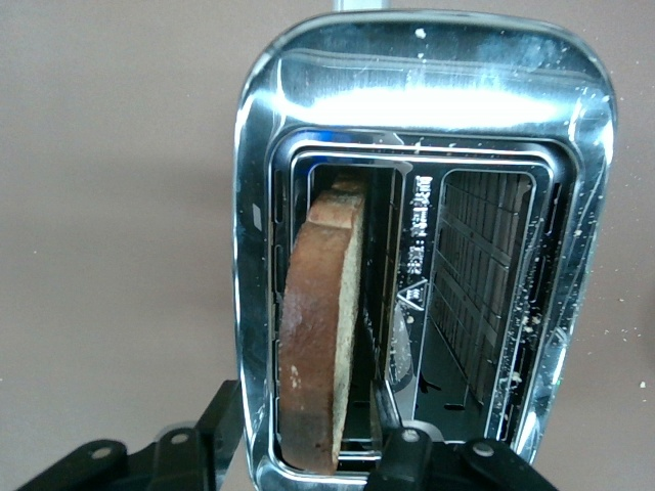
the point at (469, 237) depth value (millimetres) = 212
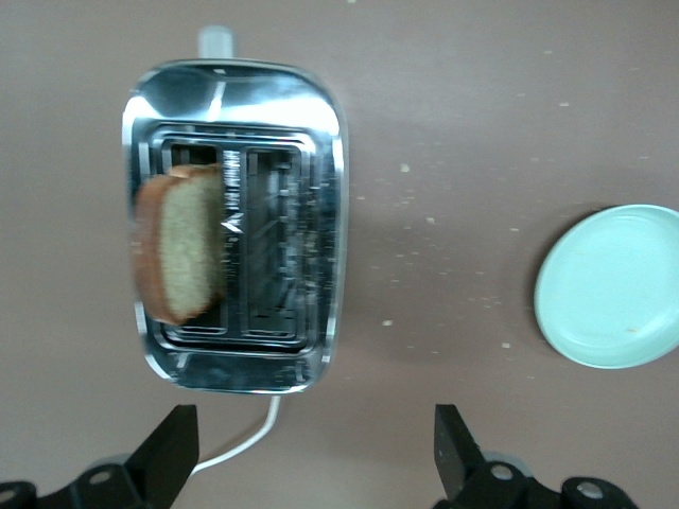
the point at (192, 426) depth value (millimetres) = 148
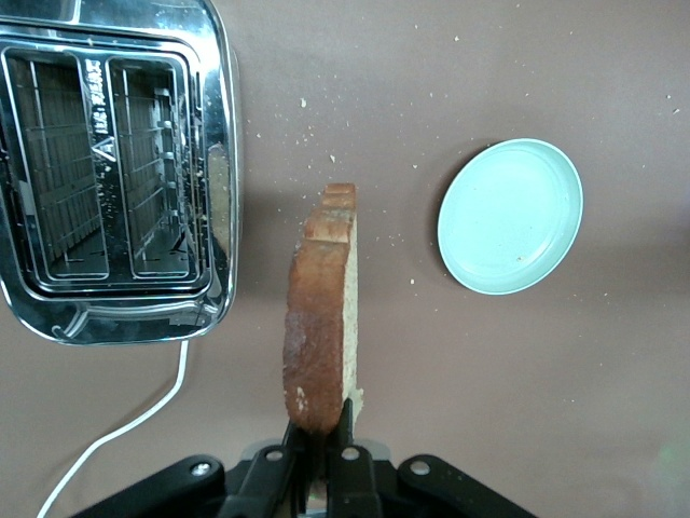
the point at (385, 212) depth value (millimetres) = 504
